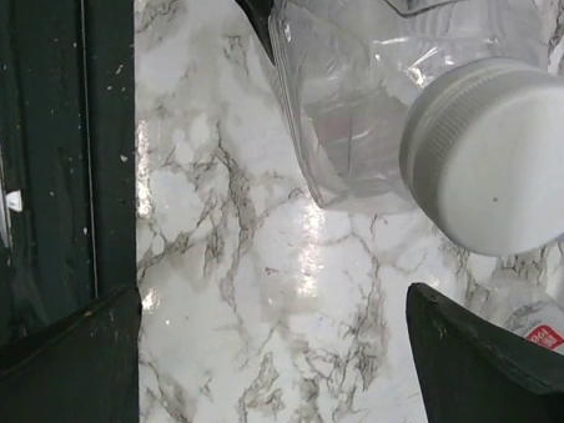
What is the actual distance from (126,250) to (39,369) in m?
0.320

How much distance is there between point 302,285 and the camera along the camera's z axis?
0.414 metres

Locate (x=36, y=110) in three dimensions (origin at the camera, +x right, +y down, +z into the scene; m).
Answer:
(-0.177, -0.073, 0.358)

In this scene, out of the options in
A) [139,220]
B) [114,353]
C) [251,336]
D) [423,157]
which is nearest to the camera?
[423,157]

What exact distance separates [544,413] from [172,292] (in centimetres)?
36.8

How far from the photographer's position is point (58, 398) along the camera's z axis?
0.317 ft

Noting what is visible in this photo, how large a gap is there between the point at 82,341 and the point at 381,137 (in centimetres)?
8.8

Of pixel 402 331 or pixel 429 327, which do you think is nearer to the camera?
pixel 429 327

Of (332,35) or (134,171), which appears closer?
(332,35)

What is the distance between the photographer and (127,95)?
1.185 ft

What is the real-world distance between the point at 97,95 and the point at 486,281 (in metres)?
0.351

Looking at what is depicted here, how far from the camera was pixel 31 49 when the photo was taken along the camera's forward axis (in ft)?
1.131

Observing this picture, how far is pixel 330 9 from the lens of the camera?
0.452 feet

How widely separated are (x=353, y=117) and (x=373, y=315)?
32.2cm

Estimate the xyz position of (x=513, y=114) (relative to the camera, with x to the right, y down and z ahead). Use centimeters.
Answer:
(4.4, -1.8, 9.2)

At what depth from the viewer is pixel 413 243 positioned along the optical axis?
40.8cm

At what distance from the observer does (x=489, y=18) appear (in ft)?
0.443

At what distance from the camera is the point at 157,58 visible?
1.150ft

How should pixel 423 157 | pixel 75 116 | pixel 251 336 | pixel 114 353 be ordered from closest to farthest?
pixel 423 157 → pixel 114 353 → pixel 75 116 → pixel 251 336

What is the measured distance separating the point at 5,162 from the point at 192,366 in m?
0.225

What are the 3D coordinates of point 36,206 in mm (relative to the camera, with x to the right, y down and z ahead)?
(-189, -4, 380)

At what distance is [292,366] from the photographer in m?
0.439
